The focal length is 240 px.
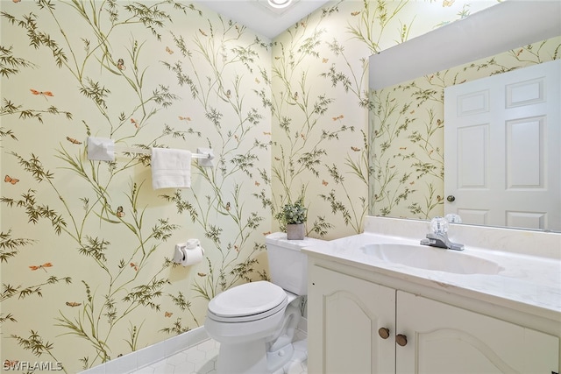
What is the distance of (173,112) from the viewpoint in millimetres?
1485

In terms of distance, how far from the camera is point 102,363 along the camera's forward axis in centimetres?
126

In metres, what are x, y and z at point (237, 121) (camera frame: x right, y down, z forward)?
(-0.32, -0.48, 1.76)

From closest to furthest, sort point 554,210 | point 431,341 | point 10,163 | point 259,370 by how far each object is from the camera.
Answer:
point 431,341
point 554,210
point 10,163
point 259,370

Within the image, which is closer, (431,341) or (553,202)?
(431,341)

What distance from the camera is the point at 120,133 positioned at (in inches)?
51.5

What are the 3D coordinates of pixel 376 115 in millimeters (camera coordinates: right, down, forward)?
(553, -414, 1384)

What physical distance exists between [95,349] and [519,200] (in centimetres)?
206

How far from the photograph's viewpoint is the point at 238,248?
1.78 metres

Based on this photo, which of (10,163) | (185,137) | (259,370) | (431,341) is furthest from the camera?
(185,137)

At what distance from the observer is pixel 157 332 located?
1.43 m

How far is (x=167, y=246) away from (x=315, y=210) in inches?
38.3

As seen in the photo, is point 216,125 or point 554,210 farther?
point 216,125

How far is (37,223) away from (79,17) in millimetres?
1022

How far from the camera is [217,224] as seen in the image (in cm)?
167

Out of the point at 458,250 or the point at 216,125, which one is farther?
the point at 216,125

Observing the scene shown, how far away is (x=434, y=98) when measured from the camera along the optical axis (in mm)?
1155

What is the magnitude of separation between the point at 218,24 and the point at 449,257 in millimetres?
1931

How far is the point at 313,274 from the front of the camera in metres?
0.98

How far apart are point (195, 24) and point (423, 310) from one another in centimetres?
193

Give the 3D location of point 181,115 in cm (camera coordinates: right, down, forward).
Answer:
(-63, -45, 151)

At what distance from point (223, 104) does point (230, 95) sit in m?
0.10

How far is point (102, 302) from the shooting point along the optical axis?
4.13ft
